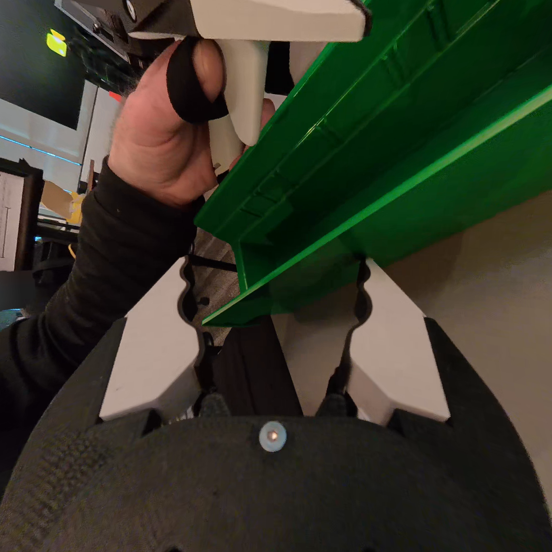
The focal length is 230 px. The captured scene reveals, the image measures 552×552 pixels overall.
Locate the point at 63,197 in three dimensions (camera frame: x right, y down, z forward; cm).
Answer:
(-200.3, -74.3, 218.8)

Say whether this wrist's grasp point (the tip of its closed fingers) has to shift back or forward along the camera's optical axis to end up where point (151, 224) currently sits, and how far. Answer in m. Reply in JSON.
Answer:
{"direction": "forward", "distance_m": 0.053}

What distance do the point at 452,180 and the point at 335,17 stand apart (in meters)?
0.07

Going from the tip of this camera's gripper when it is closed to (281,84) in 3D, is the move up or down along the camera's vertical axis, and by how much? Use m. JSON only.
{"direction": "up", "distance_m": 0.125}

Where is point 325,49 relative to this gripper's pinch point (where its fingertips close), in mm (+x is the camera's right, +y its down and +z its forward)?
(26, -106, -29)

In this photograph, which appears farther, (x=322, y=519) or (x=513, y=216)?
(x=513, y=216)

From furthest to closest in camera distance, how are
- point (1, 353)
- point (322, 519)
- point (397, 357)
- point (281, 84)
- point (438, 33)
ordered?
1. point (1, 353)
2. point (281, 84)
3. point (438, 33)
4. point (397, 357)
5. point (322, 519)

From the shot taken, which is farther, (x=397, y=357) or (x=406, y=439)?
(x=397, y=357)

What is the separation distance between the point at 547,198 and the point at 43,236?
0.76 m

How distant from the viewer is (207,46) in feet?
0.33

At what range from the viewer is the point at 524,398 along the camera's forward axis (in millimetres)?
124

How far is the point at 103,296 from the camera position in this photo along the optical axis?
246 millimetres

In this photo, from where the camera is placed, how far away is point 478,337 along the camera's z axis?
0.14 metres

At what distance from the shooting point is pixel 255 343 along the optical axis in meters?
0.30

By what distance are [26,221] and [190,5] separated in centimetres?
61.2

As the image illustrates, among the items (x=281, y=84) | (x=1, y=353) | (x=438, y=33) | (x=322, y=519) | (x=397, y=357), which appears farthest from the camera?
(x=1, y=353)

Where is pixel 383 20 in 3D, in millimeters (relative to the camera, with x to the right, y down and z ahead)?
(54, -126, 115)

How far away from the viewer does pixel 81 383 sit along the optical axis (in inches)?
2.48

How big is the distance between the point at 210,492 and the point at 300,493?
0.053 feet

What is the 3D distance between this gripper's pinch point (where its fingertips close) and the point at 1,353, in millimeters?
378

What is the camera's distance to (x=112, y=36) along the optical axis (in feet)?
3.85

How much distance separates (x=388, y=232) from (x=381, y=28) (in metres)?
0.10

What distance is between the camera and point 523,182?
10.7 cm

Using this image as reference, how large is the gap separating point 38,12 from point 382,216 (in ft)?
12.44

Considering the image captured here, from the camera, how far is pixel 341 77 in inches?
5.18

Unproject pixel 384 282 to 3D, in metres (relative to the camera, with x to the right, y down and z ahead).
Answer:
(0.049, 0.003, 0.105)

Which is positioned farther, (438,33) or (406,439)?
(438,33)
